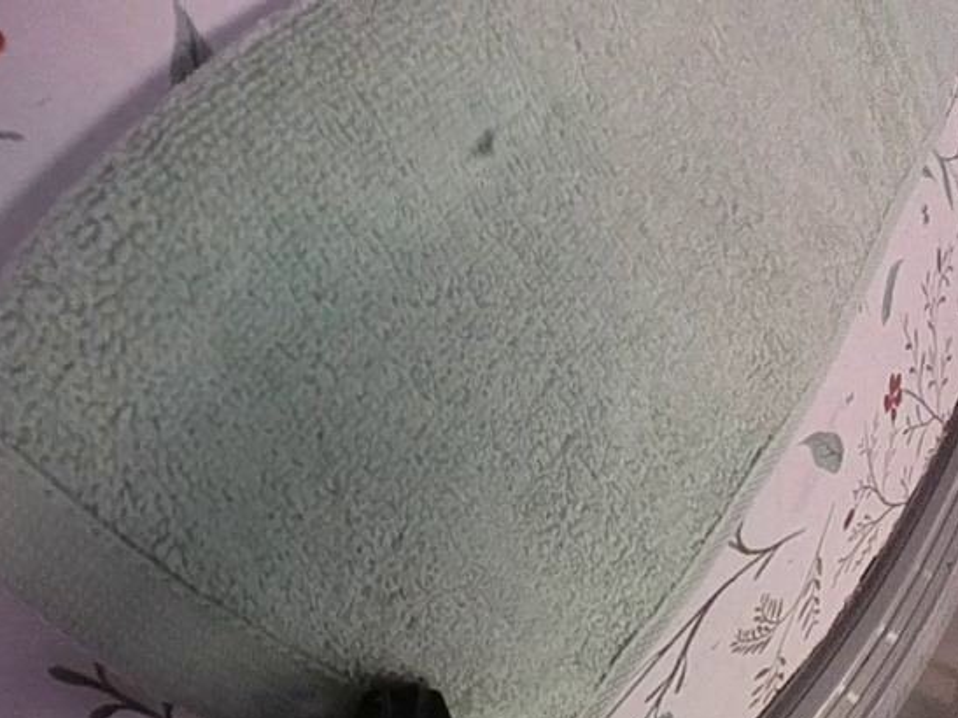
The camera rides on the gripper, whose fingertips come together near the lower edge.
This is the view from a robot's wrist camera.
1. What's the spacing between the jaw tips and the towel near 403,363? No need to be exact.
Around 6 cm, I'd say.
